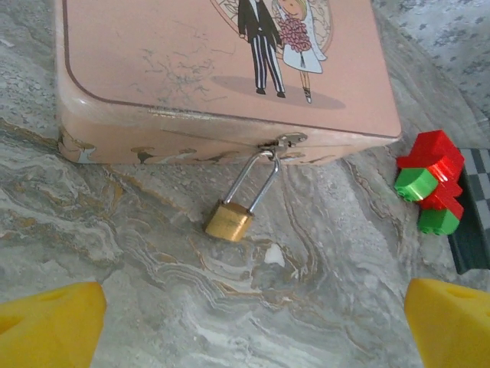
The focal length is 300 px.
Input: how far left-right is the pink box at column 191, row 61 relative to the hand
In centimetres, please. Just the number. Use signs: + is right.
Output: -3
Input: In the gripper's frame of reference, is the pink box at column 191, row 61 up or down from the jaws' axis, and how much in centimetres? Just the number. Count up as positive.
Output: 6
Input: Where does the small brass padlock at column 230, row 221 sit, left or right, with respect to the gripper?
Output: left
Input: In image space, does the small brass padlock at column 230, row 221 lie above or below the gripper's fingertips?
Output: above
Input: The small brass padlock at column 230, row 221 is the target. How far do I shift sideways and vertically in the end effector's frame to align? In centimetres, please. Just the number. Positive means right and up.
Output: -2, -4
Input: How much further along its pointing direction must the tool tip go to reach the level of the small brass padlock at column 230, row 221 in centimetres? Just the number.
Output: 11
